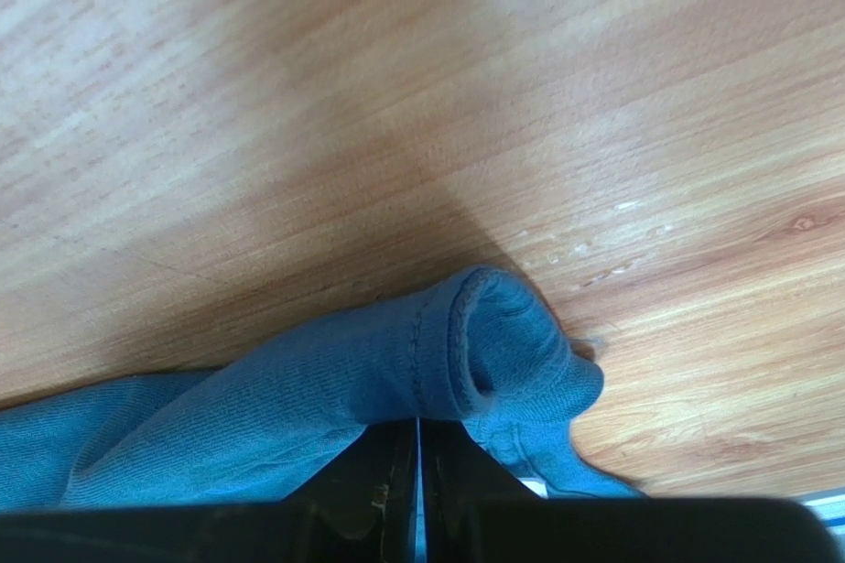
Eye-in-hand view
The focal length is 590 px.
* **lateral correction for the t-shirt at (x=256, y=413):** Left.
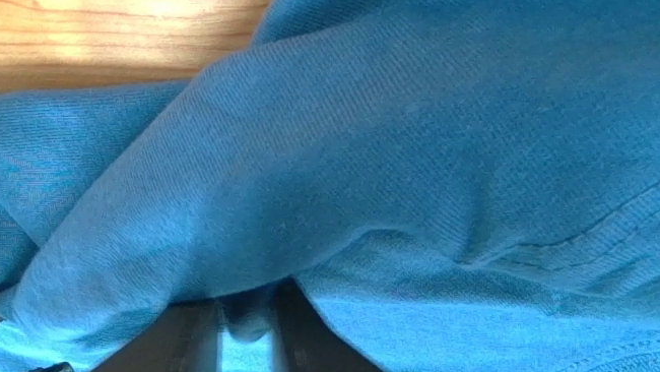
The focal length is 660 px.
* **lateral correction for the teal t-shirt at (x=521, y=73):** Right.
